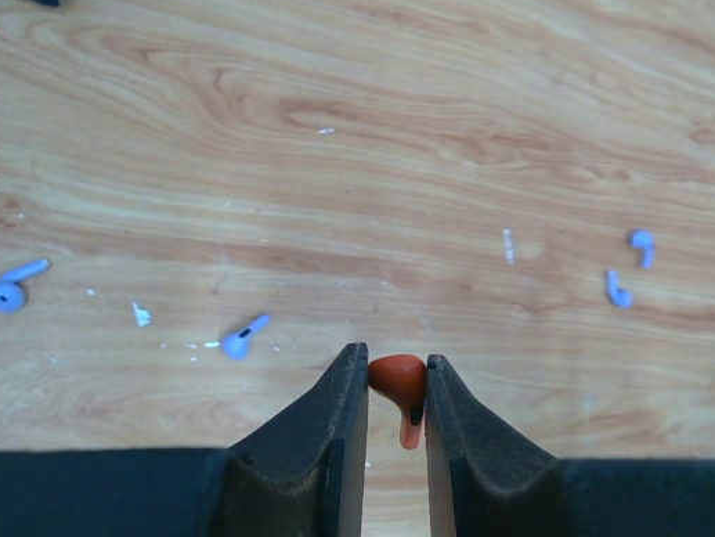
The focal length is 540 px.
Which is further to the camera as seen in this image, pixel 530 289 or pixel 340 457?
pixel 530 289

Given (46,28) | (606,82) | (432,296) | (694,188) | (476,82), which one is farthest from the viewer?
(694,188)

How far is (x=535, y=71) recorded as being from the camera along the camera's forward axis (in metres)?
0.418

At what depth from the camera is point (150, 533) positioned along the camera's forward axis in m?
0.031

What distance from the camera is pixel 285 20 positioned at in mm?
352

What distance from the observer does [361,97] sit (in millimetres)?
366

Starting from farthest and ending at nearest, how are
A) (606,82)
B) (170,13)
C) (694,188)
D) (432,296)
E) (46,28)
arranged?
1. (694,188)
2. (606,82)
3. (432,296)
4. (170,13)
5. (46,28)

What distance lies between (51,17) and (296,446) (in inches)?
12.48

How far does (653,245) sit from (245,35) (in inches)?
14.23

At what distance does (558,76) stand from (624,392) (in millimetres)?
263

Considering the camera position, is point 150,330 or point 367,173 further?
point 367,173

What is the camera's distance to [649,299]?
444mm

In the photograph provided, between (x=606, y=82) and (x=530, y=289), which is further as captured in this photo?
(x=606, y=82)

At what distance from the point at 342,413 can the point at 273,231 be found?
252 millimetres

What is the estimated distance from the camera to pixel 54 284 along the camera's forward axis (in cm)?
29.8

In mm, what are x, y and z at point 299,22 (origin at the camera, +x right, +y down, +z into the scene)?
(-36, -156, 355)

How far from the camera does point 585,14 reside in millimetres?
439

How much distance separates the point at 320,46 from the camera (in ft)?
1.177

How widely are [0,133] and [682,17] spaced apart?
1.770 feet

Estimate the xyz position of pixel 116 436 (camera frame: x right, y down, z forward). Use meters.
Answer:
(-0.132, 0.093, 0.302)

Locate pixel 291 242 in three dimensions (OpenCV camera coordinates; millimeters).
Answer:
(-41, -16, 343)

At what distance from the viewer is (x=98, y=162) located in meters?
0.310
